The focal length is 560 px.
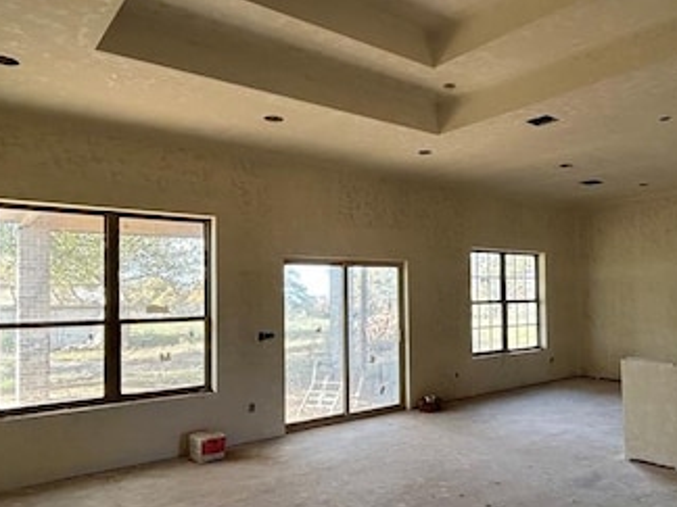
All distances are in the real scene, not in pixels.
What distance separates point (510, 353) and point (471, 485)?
440cm

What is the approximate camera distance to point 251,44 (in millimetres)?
4079

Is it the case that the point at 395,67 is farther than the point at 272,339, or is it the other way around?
the point at 272,339

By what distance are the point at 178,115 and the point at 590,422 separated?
5.13 m

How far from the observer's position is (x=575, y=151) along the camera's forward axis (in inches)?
223

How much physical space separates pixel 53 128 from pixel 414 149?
3127 mm

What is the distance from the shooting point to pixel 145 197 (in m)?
5.55

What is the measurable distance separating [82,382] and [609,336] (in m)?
7.51

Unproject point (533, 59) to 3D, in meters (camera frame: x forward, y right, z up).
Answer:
(3.96, 1.45, 1.41)

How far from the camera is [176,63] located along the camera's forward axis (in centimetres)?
390

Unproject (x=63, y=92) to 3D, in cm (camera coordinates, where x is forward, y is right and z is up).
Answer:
(457, -191, 115)

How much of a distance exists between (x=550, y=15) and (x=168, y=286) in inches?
163

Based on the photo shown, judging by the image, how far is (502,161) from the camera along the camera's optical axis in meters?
6.18

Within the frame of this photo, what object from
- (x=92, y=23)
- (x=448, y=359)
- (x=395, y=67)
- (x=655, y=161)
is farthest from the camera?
(x=448, y=359)

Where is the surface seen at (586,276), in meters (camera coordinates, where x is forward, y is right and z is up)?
(9.11, 4.34, -0.40)

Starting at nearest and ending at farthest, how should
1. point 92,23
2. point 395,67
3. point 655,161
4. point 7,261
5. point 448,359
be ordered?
point 92,23 → point 395,67 → point 7,261 → point 655,161 → point 448,359

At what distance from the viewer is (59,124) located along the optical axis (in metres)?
5.24

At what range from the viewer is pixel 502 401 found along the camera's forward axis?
7.22 metres

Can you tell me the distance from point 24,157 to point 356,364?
3.80 meters

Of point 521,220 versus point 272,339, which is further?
point 521,220

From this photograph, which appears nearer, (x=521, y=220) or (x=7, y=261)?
(x=7, y=261)

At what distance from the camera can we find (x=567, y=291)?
9.02 m

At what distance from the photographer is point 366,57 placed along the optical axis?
13.6 ft
